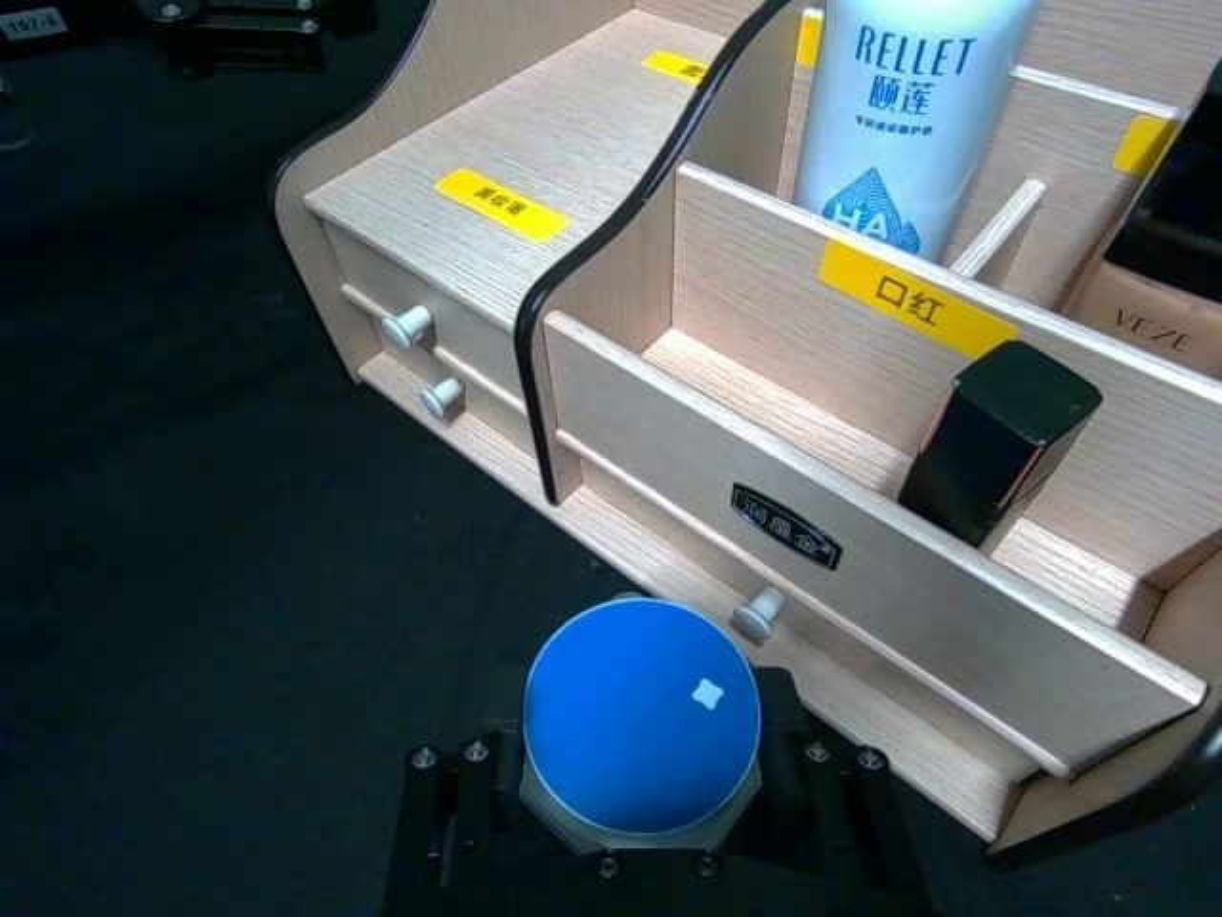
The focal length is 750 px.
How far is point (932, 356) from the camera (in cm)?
19.0
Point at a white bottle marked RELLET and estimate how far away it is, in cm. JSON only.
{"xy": [915, 106], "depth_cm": 16.4}
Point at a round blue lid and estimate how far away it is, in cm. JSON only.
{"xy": [642, 719], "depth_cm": 14.9}
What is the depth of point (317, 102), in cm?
45.2
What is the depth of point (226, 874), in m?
0.202
